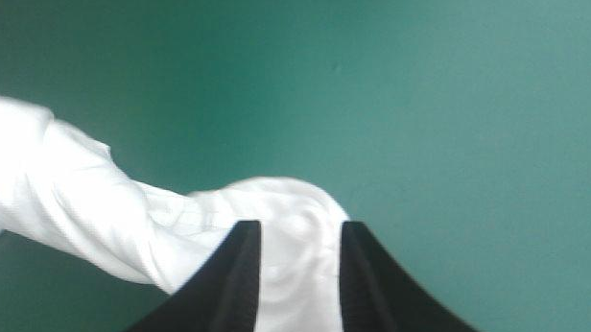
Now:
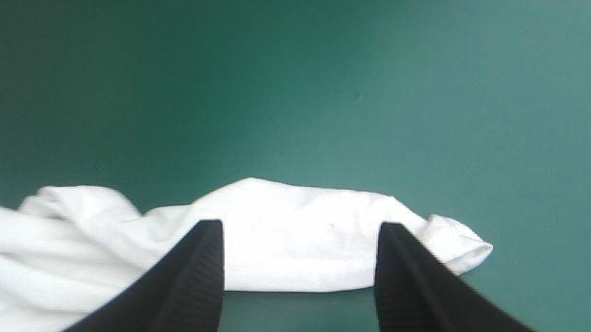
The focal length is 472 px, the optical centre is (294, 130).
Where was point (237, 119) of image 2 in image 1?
[209, 113]
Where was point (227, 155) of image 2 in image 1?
[203, 153]
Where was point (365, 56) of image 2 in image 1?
[337, 25]
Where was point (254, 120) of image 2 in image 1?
[227, 111]
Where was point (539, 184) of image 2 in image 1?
[548, 133]
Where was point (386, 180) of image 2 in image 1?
[376, 154]
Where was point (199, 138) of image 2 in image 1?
[171, 139]
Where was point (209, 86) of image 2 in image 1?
[176, 83]
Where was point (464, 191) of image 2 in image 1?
[464, 153]
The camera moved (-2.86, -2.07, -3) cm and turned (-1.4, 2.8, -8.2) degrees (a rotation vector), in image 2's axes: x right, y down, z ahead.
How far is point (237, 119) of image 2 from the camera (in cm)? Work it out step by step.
Same point in image 1: (209, 113)
Lens distortion: small
With the camera's turn undone = (209, 113) rotated by (1.4, -2.8, 8.2) degrees = (189, 87)
Shift in x = 189 − 237 = -48 px
Pixels from centre = 189 − 294 = -105 px
Depth = (focal length × move right − pixels from centre × move ahead) / shift = (472 × (-2.86) − (-105) × (-3)) / (-48) = (-1349.92 − 315) / (-48) = -1664.92 / (-48) = 34.7 cm
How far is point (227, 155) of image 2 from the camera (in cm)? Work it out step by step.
Same point in image 1: (203, 153)
Lens distortion: small
With the camera's turn undone = (203, 153) rotated by (1.4, -2.8, 8.2) degrees = (177, 127)
Shift in x = 177 − 227 = -50 px
Pixels from centre = 177 − 294 = -117 px
Depth = (focal length × move right − pixels from centre × move ahead) / shift = (472 × (-2.86) − (-117) × (-3)) / (-50) = (-1349.92 − 351) / (-50) = -1700.92 / (-50) = 34.0 cm
